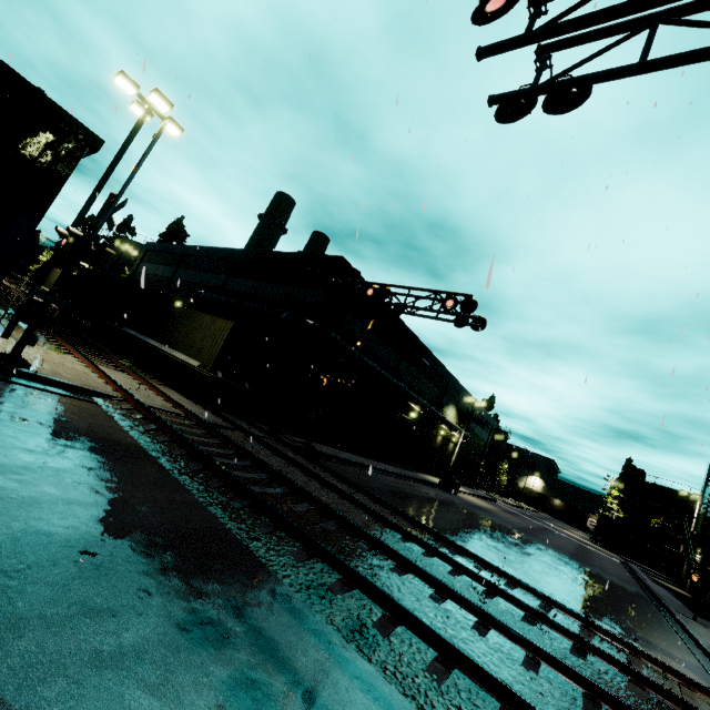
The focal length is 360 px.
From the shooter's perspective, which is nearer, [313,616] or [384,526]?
[313,616]

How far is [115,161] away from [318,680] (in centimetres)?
1620

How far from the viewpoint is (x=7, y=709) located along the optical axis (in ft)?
7.19

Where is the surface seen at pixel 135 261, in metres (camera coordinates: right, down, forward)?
(-26.08, -11.16, 42.25)

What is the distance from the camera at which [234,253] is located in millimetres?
28625

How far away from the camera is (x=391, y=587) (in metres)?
6.03

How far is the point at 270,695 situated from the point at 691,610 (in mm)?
30556

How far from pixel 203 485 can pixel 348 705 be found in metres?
4.76

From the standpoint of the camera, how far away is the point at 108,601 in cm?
334

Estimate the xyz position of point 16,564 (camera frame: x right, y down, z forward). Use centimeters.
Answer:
(-315, 195, 330)

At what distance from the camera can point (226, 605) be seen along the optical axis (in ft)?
13.2

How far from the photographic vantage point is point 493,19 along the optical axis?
4.92m

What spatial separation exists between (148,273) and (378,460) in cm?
3023

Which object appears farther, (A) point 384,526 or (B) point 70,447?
(A) point 384,526

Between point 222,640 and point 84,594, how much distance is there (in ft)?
4.45

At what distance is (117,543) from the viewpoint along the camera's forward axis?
426cm

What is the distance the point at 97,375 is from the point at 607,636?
1654 cm

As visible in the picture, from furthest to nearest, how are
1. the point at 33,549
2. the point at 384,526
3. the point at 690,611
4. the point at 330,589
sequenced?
the point at 690,611 → the point at 384,526 → the point at 330,589 → the point at 33,549

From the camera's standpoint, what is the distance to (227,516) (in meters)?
6.18

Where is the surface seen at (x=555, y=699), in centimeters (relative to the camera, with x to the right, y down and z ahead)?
(267, 460, 474)

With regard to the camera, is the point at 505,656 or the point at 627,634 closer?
the point at 505,656

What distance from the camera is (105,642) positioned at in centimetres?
292

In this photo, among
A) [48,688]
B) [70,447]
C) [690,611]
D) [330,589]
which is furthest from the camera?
[690,611]
